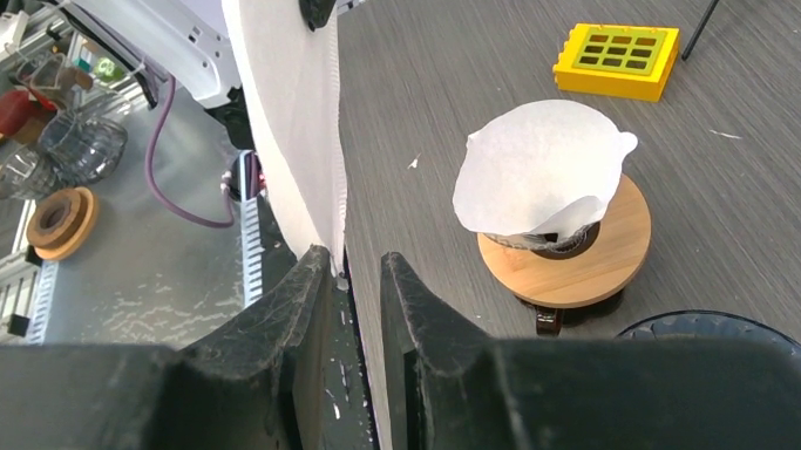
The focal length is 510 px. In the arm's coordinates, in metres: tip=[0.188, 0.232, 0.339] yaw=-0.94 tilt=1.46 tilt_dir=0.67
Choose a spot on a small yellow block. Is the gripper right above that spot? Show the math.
Small yellow block: at (617, 58)
Going straight down, the gripper lands at: (520, 428)
Offset right in the picture ≈ 0.153 m
Offset up in the picture ≈ 0.313 m
Picture right, in the arm's axes = (cos(yaw), sin(yaw)) = (cos(-0.94), sin(-0.94)) = (0.590, -0.808)
Picture up, in the arm's axes = (-sin(yaw), cos(yaw)) = (0.808, 0.590)
Move = offset right × picture right + offset up × picture up = 0.153 × (0.590, -0.808) + 0.313 × (0.808, 0.590) = (0.343, 0.061) m
Goal = tip + move = (0.188, 0.232) + (0.343, 0.061) = (0.531, 0.293) m
Length of the move = √(0.343² + 0.061²) = 0.348 m
Lined up (within 0.02 m)? 0.348 ≥ 0.02, so no
